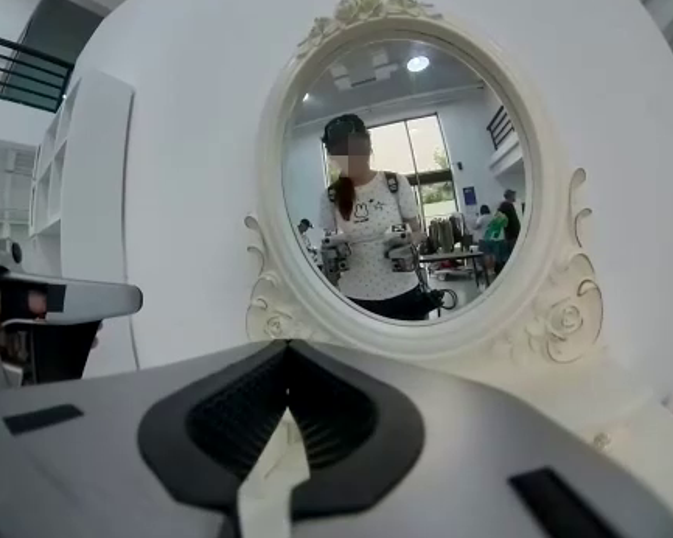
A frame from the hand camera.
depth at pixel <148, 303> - 0.680 m
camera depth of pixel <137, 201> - 0.643 m
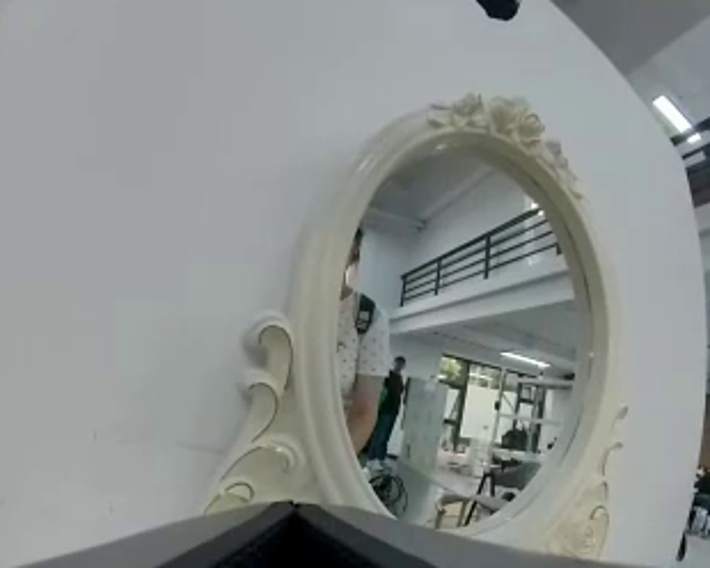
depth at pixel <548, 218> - 0.583 m
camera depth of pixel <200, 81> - 0.430 m
